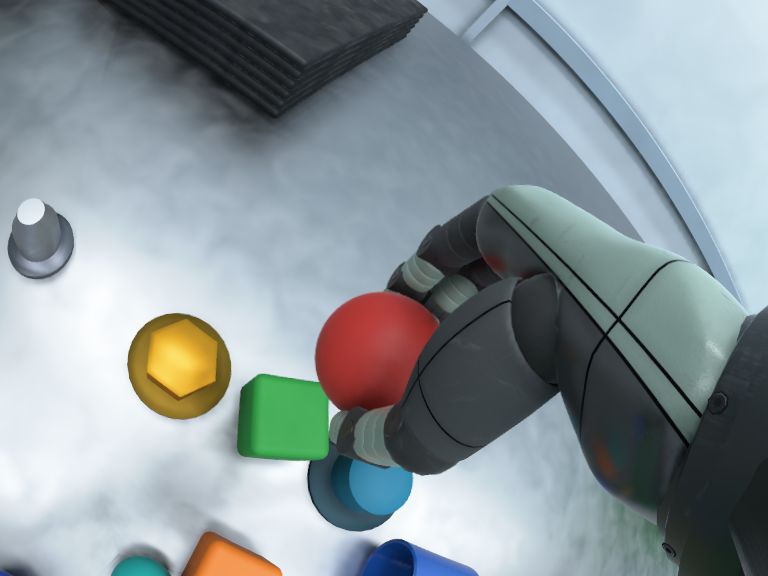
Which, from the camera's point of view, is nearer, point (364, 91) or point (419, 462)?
point (419, 462)

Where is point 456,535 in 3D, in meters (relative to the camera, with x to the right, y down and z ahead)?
(0.083, 0.284, 0.385)

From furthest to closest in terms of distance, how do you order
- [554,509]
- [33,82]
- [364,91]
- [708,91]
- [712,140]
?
[712,140] → [708,91] → [364,91] → [554,509] → [33,82]

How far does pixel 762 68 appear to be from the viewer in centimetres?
75.7

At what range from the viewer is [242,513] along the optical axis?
0.928 ft

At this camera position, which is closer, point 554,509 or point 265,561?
point 265,561

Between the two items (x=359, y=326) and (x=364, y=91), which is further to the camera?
(x=364, y=91)

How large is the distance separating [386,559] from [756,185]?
1804 millimetres

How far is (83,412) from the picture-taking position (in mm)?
242

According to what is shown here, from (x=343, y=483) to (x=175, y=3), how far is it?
62.0 centimetres

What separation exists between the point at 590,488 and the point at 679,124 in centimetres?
130.1

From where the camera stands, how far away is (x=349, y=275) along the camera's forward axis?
457 mm

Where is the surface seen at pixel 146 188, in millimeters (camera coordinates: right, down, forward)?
(-248, -104, 351)

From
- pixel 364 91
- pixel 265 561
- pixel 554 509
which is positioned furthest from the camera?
pixel 364 91

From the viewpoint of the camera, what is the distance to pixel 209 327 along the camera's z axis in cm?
33.1

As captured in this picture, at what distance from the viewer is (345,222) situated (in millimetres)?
488

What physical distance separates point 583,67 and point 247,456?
1423 mm

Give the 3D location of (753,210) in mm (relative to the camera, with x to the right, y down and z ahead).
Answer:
(1557, -327, 1115)

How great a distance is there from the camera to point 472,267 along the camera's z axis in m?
0.20

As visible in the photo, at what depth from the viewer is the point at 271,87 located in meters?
0.45

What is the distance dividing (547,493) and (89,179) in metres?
0.71

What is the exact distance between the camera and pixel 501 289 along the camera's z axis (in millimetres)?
96

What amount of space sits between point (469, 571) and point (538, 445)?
0.26m
